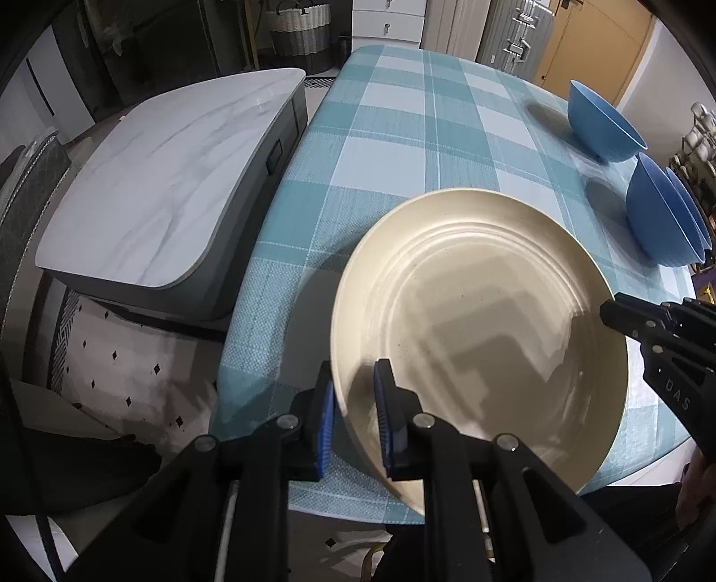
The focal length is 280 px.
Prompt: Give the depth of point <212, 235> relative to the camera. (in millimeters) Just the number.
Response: 286

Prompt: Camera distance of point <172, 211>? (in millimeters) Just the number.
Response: 298

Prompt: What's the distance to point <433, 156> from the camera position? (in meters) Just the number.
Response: 0.222

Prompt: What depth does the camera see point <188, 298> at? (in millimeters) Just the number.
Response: 305

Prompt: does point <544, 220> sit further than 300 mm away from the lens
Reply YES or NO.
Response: NO

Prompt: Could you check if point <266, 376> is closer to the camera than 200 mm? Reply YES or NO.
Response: YES

